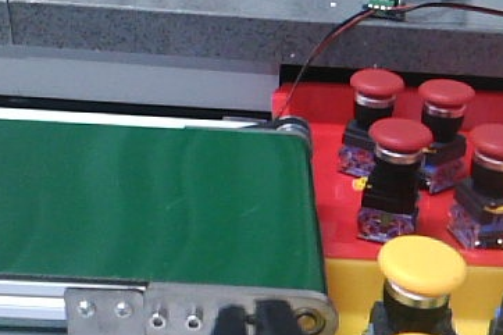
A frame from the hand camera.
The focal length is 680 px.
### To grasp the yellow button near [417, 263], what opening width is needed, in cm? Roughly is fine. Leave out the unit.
4

